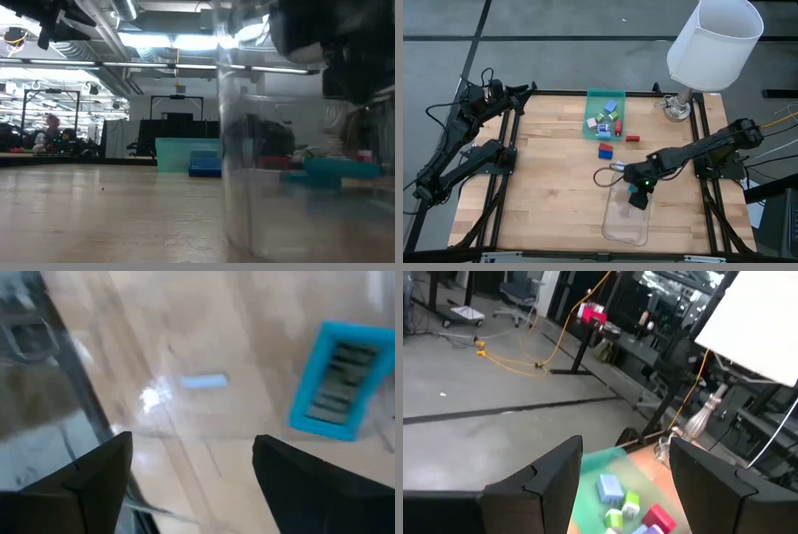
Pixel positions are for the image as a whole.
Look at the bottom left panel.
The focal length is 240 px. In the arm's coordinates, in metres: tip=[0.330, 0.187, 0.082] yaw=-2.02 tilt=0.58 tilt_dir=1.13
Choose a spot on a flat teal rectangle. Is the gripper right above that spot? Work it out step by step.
Flat teal rectangle: at (338, 381)
Where the gripper would land: (250, 389)
Gap right in the picture ≈ 0.053 m
Gap up in the picture ≈ 0.017 m
Picture right, in the arm's axes = (cos(yaw), sin(yaw)) = (cos(-2.02), sin(-2.02)) = (-0.434, -0.901)
Picture up, in the arm's axes = (-sin(yaw), cos(yaw)) = (0.901, -0.434)
Move = gap right · picture right + gap up · picture up = 0.053 · (-0.434, -0.901) + 0.017 · (0.901, -0.434) = (-0.008, -0.055) m
New position = tip + move = (0.330, 0.187) + (-0.008, -0.055) = (0.322, 0.132) m
Distance to move = √((-0.008)² + (-0.055)²) = 0.056 m
Lined up (within 0.02 m)? 0.056 ≥ 0.02, so no
